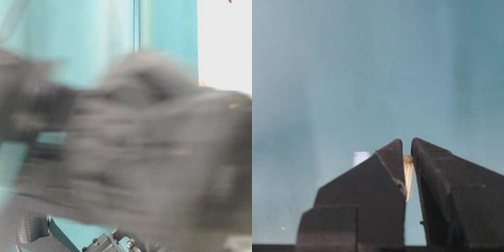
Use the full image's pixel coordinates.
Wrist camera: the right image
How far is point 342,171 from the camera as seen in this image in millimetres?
234

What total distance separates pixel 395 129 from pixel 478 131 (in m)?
0.054

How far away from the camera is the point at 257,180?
241 mm

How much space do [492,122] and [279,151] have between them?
0.143 m

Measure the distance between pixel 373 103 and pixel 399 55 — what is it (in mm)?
35

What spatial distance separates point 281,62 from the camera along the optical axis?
22.0 cm

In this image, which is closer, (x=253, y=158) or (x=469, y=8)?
(x=469, y=8)

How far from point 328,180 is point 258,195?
0.053 meters

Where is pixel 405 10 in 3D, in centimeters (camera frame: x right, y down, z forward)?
(1.7, -7.0, 20.7)

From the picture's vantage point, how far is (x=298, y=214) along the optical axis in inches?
9.64

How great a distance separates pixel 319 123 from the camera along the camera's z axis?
0.228m

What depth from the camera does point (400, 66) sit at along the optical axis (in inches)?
8.47

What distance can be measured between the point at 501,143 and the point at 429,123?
49 mm

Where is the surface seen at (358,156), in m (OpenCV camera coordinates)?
(-0.013, 0.021, 0.231)

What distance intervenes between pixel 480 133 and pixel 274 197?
150 mm

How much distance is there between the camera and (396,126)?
224mm

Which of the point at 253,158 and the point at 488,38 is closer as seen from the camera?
the point at 488,38

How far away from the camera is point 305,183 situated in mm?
239

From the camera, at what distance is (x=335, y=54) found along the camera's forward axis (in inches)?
8.52

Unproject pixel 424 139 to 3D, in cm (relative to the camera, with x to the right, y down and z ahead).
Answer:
(3.0, 0.8, 22.5)
